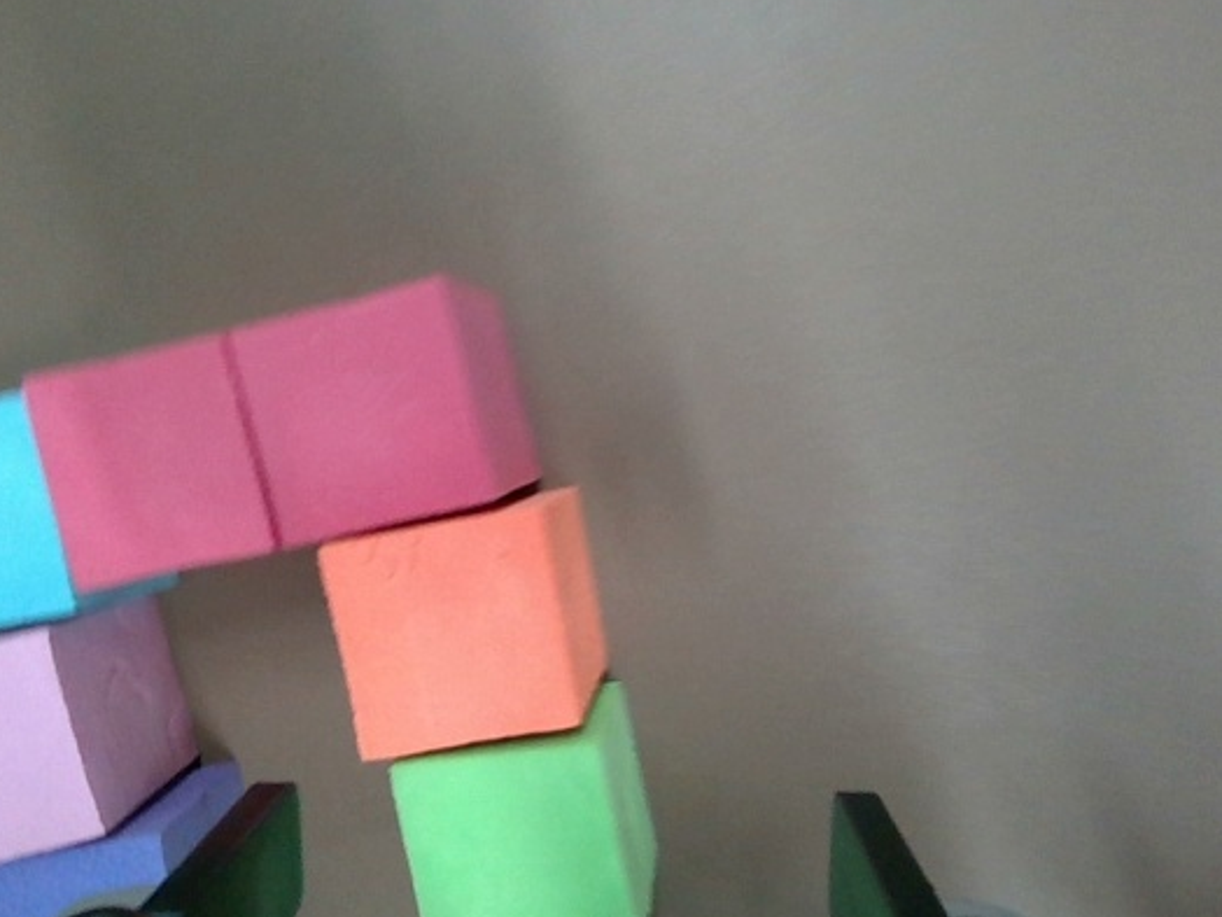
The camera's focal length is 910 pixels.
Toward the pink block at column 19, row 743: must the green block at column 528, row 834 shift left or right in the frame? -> left
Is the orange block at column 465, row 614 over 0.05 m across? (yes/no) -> yes
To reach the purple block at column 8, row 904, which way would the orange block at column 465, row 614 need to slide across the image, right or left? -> left
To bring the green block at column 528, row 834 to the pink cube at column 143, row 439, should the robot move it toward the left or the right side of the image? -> left
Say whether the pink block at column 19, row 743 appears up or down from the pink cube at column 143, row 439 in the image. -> down
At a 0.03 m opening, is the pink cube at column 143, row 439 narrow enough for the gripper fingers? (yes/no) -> no
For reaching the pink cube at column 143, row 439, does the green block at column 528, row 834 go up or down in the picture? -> up
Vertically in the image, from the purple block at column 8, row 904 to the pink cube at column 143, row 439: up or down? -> up
